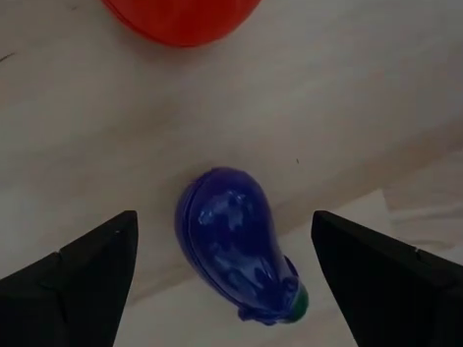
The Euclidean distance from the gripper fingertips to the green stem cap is five centimetres.
